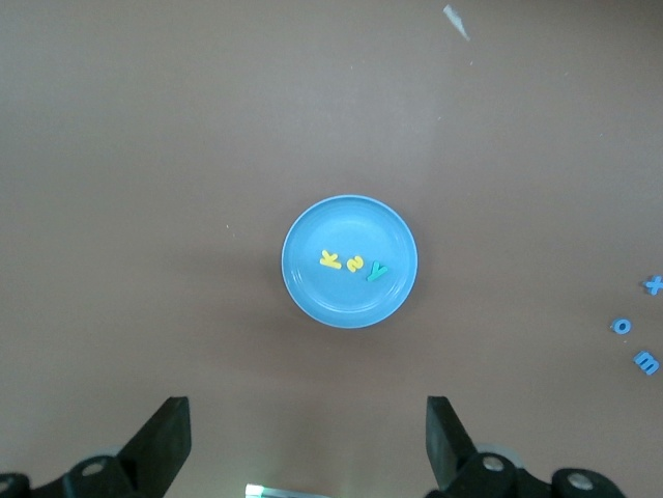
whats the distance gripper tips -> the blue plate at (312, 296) 447 mm away.
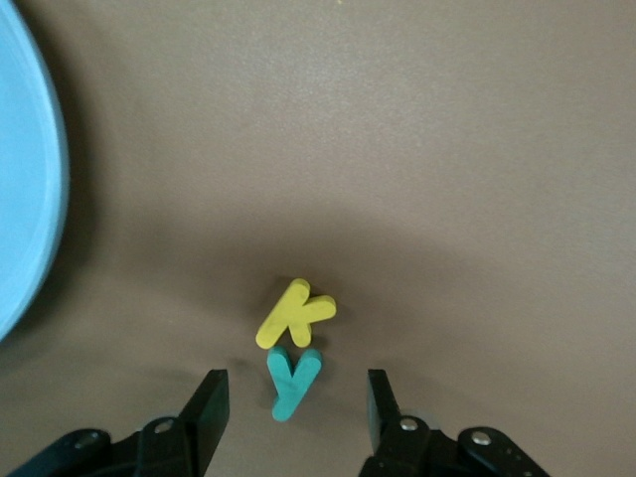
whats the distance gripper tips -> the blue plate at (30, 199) 133 mm away.
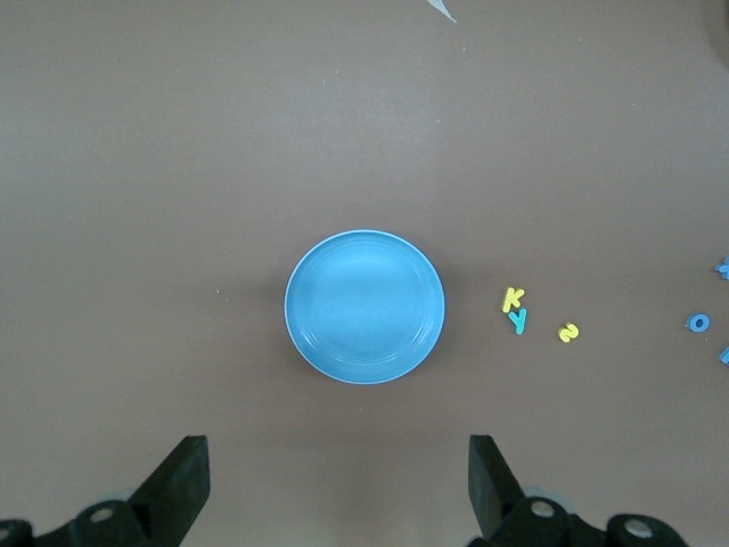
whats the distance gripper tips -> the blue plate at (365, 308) 404 mm away.
